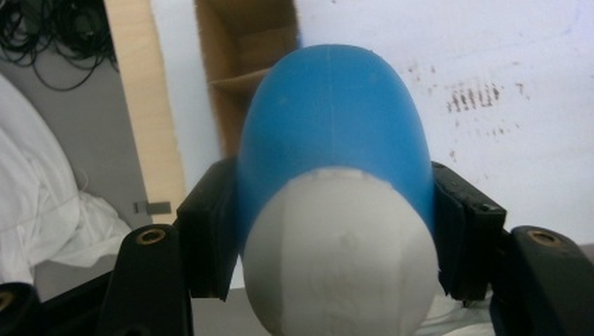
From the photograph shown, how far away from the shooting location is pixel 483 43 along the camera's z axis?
426mm

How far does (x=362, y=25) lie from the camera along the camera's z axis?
44.0 centimetres

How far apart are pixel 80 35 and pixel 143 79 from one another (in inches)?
36.93

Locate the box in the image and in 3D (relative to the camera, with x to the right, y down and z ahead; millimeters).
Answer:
[240, 64], at (-85, -155, 450)

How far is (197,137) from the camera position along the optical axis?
48.6 cm

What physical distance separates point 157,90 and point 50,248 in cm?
116.7

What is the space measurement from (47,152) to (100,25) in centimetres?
54.6

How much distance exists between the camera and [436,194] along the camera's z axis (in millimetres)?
87

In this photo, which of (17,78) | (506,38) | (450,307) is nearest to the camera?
(506,38)

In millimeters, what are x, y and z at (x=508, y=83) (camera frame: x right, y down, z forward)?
(300, -121, 428)

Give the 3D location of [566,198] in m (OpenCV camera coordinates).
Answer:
(0.389, 0.043, 0.436)

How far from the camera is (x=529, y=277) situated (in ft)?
0.196

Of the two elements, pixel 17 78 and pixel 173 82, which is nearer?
pixel 173 82

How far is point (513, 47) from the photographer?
423 mm

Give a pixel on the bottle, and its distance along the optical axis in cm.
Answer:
[330,118], 7.8 cm

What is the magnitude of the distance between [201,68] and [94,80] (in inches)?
38.33

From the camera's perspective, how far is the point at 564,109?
1.393 ft

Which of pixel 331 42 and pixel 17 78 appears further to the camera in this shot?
pixel 17 78

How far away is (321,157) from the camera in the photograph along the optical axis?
74 millimetres
